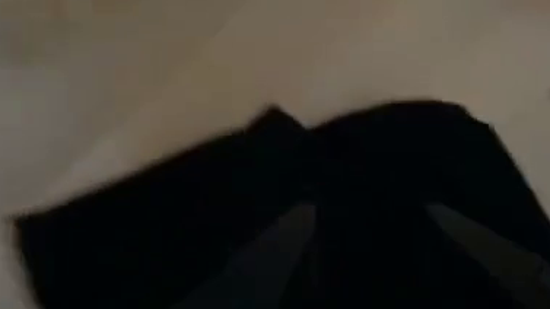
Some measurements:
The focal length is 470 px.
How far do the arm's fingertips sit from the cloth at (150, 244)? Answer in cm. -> I estimate 10.5cm.
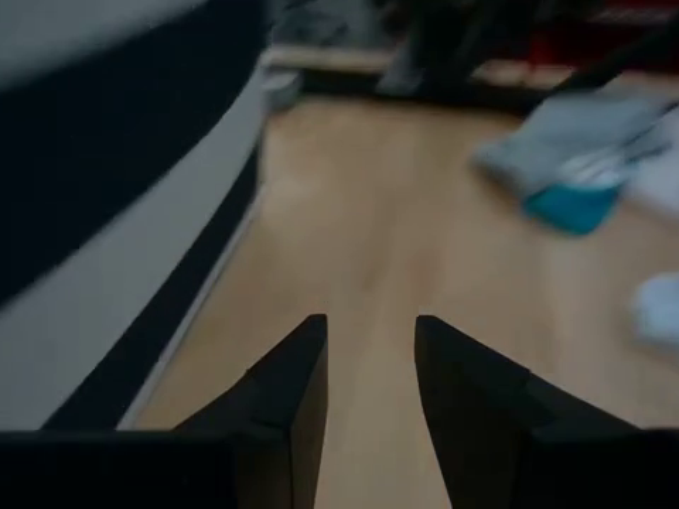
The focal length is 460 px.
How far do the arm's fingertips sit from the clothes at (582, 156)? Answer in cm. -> I estimate 39.5cm.
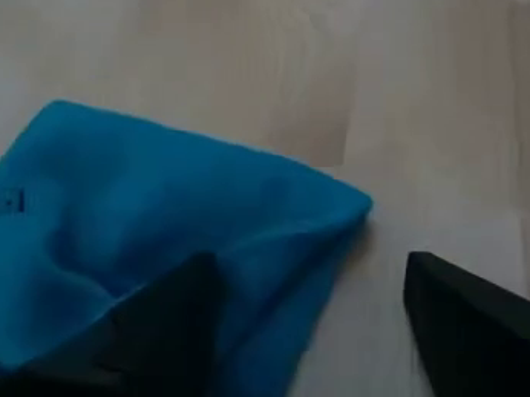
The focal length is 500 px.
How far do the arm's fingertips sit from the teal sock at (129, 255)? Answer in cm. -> I estimate 4.0cm.
